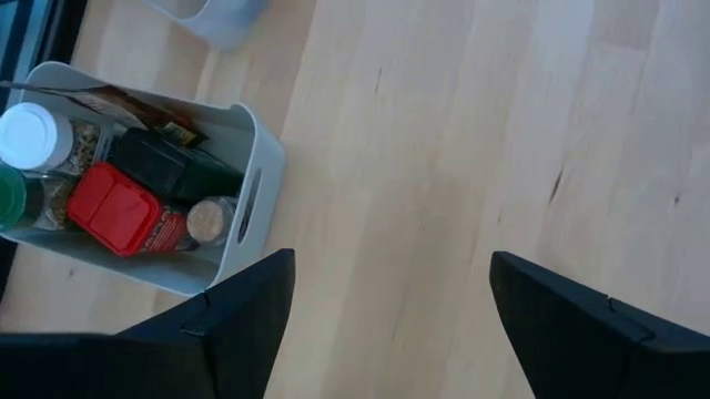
How far is the spice jar at pixel (50,142) in front of your fingers, counting only the direction they point in inches? Round it. Just the number. 5
To get my fingers lined up with the spice jar at pixel (50,142), which way and how far do I move sideways in inches? Round it. left: 8
